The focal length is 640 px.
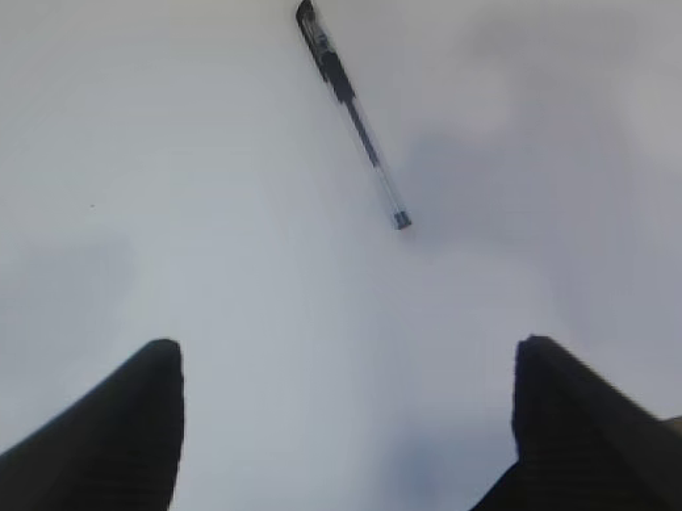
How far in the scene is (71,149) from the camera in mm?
366

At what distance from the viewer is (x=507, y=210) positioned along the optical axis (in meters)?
0.375

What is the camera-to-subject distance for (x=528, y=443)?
11.4 centimetres

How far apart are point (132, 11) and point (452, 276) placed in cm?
24.6

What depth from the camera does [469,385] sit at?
35.9 centimetres

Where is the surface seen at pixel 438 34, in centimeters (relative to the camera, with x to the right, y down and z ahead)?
(6.0, -13.5, 38.9)

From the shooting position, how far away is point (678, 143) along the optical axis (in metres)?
0.386

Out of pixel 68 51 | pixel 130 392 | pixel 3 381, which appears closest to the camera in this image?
pixel 130 392

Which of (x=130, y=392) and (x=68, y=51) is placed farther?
(x=68, y=51)

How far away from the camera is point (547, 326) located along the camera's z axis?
36.6cm

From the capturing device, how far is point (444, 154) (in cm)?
37.8

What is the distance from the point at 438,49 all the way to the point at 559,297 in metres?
0.163

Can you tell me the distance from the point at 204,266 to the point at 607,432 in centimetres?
29.6

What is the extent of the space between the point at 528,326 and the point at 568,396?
279mm

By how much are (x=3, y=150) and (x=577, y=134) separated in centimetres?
33.2

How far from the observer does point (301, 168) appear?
372 millimetres

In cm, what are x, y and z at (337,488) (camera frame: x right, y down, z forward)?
(-0.2, 12.1, 34.8)

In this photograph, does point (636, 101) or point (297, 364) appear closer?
point (297, 364)

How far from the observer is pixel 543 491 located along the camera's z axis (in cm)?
10.9

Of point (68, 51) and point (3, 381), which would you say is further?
point (68, 51)

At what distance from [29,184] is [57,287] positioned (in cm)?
6.1

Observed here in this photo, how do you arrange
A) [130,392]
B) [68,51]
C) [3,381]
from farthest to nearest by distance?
[68,51]
[3,381]
[130,392]

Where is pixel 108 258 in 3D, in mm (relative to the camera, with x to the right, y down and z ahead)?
(-128, 1, 358)
